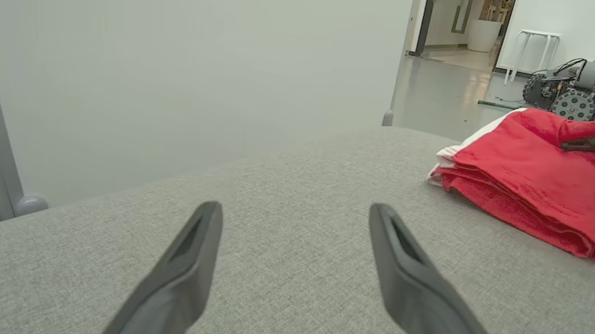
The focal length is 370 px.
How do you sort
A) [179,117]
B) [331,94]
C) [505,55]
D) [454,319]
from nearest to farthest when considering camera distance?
[454,319] → [179,117] → [331,94] → [505,55]

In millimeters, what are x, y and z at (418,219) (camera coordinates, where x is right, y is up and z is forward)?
(98, -43, 297)

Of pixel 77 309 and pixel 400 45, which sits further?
pixel 400 45

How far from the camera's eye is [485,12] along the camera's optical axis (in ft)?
13.741

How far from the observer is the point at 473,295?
0.218 m

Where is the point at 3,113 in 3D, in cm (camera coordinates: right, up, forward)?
(-39.0, 7.2, 46.8)

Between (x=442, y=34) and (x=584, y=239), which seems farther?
(x=442, y=34)

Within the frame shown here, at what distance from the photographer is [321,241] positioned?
0.831ft

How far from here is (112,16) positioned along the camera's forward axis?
52.6cm

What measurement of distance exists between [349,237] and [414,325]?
0.615 ft

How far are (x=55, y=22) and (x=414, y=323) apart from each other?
1.891ft

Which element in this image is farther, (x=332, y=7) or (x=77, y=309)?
(x=332, y=7)

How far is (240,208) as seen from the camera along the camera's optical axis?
11.35 inches

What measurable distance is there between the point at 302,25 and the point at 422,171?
1.664 ft

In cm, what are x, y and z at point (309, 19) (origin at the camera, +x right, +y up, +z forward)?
(2.4, 31.0, 79.4)

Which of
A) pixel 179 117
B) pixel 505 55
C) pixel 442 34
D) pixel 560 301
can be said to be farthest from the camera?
pixel 442 34

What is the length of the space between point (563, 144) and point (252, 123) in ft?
1.833

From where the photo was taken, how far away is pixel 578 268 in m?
0.263

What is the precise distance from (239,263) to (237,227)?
4.2cm

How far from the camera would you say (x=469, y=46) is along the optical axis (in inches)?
176.48

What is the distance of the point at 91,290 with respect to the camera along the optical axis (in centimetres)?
19.0

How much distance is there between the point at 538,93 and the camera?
8.605 ft

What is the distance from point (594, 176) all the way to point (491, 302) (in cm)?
17.9
